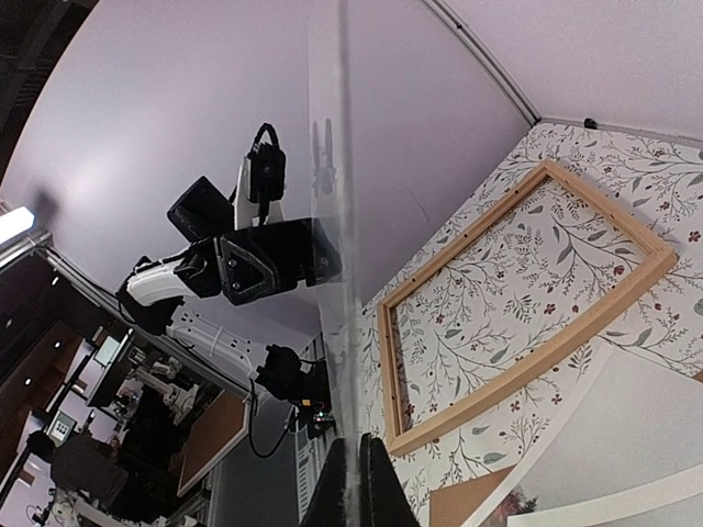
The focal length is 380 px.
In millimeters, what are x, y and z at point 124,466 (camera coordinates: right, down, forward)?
(-1880, 1687, 2371)

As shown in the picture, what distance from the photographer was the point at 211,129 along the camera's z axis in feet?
2.348

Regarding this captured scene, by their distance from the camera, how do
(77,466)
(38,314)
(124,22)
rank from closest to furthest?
(124,22) < (77,466) < (38,314)

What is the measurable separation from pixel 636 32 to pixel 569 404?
0.473m

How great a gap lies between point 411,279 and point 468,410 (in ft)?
1.094

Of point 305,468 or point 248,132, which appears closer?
point 305,468

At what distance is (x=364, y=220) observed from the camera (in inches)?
33.14

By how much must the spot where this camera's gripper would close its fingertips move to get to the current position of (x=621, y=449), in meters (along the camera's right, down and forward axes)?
(0.249, 0.123, 0.163)

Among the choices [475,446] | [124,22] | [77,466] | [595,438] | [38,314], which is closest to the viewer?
[595,438]

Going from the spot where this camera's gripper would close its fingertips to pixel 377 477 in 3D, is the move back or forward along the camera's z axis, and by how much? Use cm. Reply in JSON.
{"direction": "back", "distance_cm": 2.3}

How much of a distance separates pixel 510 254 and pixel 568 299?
0.525 ft

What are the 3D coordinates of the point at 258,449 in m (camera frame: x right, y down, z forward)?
(-0.221, 0.443, 0.787)

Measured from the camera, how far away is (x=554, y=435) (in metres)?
0.327

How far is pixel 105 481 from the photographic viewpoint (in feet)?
6.543

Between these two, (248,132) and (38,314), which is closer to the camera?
(248,132)

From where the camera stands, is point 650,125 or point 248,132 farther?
point 248,132

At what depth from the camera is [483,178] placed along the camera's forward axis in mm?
840

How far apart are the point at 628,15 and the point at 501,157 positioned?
20.24 inches

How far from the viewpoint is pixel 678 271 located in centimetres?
30.8

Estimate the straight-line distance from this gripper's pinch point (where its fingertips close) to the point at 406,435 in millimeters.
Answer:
418

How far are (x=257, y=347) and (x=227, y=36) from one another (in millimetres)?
627

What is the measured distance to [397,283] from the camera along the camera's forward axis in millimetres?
801

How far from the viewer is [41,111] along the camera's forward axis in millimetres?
619

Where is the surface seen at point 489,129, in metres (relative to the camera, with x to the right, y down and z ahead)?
(0.318, -0.308, 0.797)

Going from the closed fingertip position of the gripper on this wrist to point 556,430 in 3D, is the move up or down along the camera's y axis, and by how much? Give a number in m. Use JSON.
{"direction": "down", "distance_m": 0.127}

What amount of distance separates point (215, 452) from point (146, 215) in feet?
2.202

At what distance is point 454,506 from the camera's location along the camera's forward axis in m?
0.357
